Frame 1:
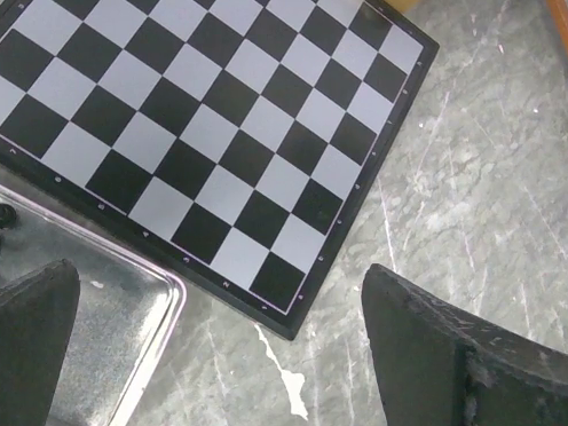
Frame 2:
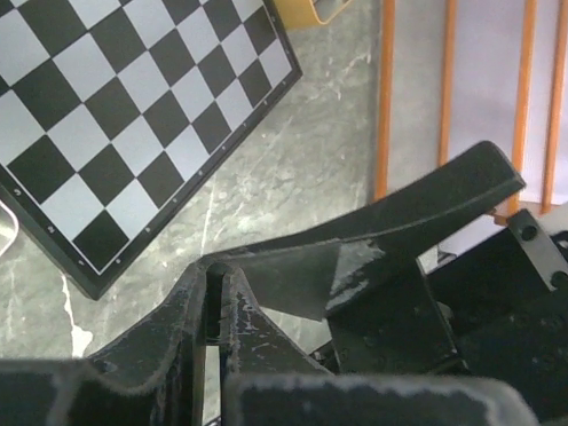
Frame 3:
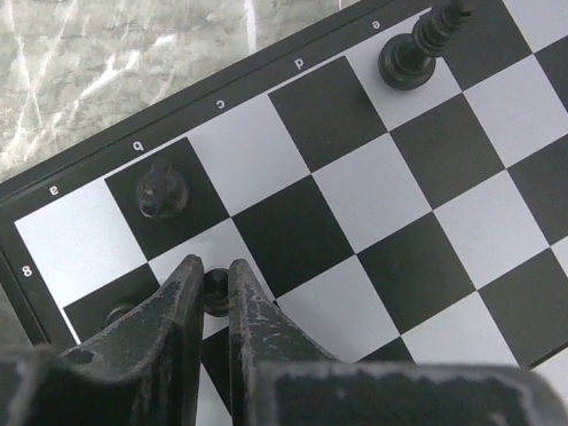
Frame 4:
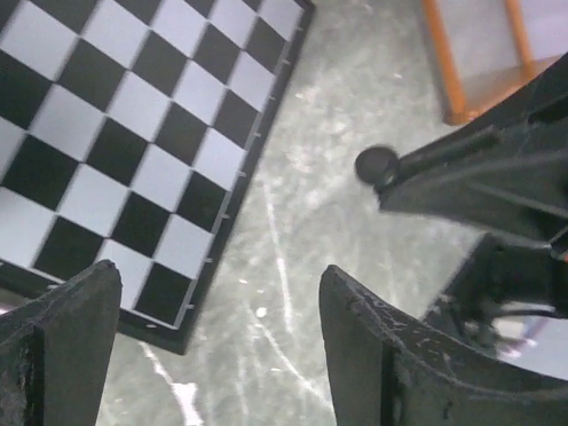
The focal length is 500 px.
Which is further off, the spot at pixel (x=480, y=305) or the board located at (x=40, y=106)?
The spot at pixel (x=480, y=305).
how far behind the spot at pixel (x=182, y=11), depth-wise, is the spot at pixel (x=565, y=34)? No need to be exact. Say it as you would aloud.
Thirty centimetres.
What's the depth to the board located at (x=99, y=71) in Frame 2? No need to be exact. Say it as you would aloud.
Thirty-one centimetres.
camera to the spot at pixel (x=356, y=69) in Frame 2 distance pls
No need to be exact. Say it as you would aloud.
Fifty-seven centimetres.
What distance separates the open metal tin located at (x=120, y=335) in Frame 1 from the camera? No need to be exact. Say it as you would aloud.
Thirty-two centimetres.
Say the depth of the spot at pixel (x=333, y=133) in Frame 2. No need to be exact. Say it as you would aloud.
Fifty-five centimetres.
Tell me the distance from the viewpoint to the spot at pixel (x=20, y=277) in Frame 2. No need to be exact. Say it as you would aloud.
Thirty centimetres.
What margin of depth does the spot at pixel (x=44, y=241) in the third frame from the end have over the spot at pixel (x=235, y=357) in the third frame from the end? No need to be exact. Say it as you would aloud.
Twenty-two centimetres.
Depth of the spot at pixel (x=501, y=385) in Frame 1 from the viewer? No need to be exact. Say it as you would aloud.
Seven centimetres.
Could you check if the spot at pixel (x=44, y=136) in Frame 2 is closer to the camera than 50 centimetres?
Yes.
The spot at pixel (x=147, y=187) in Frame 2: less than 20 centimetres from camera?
No.
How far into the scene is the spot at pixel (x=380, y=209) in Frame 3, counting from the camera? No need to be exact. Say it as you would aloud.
Eighteen centimetres.
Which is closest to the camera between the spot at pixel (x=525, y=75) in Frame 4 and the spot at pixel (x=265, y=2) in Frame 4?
The spot at pixel (x=265, y=2) in Frame 4.
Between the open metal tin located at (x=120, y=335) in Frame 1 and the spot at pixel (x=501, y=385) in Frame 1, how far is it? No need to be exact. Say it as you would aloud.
Twenty-eight centimetres.
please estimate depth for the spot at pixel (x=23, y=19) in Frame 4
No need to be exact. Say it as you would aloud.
Twenty-five centimetres.
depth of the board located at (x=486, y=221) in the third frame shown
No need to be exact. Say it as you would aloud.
Eighteen centimetres.
